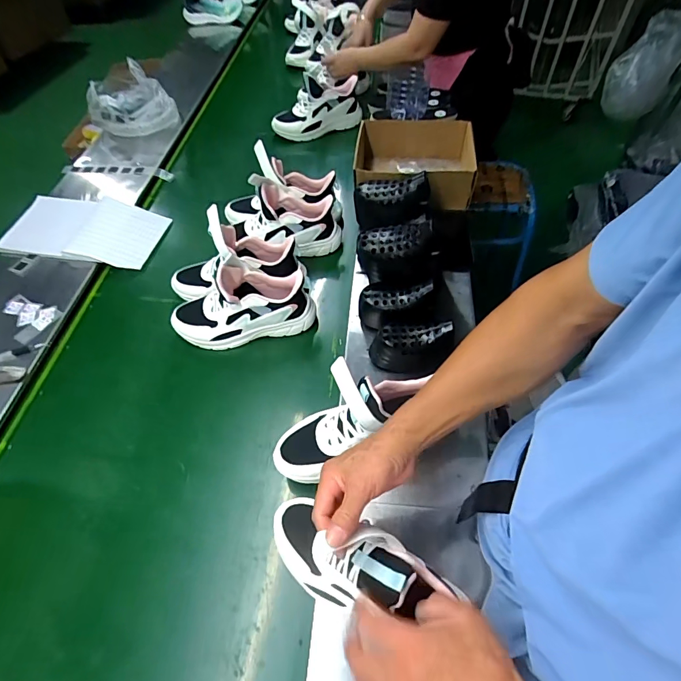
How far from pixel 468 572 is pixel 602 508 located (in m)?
0.387

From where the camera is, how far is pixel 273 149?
47.06 inches

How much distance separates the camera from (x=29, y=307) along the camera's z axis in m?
0.810

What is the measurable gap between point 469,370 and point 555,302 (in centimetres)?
10.1

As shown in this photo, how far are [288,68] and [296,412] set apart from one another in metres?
1.343

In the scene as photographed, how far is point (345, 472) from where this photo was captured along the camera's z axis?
413 mm

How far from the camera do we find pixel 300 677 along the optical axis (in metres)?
0.501

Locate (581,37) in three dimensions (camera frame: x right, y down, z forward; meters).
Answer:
(1.217, -1.528, 2.026)

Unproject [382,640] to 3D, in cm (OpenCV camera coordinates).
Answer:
(3.5, 24.8, 33.2)

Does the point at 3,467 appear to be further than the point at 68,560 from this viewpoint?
Yes

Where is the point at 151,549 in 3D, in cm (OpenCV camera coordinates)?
(-27.5, 30.4, 58.4)

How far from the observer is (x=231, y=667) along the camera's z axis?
0.504m

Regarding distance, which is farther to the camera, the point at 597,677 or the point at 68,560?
the point at 68,560

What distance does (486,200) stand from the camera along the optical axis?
1197 millimetres

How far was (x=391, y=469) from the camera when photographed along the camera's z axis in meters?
0.409

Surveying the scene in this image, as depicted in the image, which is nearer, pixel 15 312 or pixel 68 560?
pixel 68 560

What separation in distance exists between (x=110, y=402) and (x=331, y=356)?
40.8cm

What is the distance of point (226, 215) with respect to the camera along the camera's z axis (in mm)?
951

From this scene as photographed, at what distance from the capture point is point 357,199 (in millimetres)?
830

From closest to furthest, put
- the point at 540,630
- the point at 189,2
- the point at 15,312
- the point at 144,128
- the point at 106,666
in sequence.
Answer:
the point at 540,630 → the point at 106,666 → the point at 15,312 → the point at 144,128 → the point at 189,2

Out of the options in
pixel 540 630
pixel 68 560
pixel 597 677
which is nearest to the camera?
pixel 597 677

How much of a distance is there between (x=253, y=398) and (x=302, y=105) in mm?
910

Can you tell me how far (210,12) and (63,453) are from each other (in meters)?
1.811
